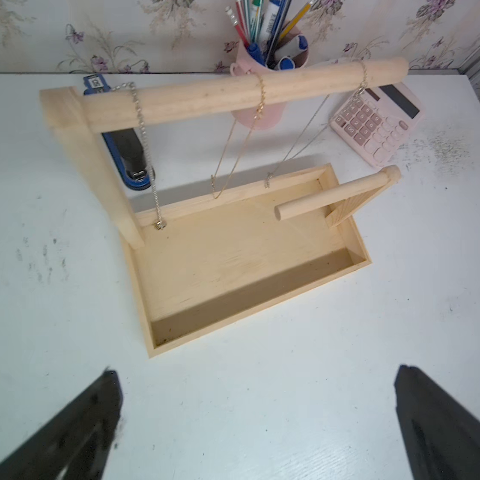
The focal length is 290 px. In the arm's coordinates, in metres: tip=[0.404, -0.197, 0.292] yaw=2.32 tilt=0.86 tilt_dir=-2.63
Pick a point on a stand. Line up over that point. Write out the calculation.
Stand: at (235, 255)
Where the gripper would land: (202, 349)
Error right in the image: about 0.036 m
Error up in the image: about 0.108 m
Image right, in the arm's axes = (cos(yaw), sin(yaw)) = (cos(2.32), sin(2.32)) = (-0.681, 0.732)
Image up, in the arm's axes = (-sin(yaw), cos(yaw)) = (-0.732, -0.681)
Move = error right * image right + error up * image up = 0.036 * (-0.681, 0.732) + 0.108 * (-0.732, -0.681) = (-0.104, -0.047) m
Goal = tip + move = (0.404, -0.197) + (-0.104, -0.047) = (0.300, -0.244) m
Length of the move = sqrt((-0.104)^2 + (-0.047)^2) = 0.114 m
Lined up before the move (within 0.02 m)? 0.114 >= 0.02, so no
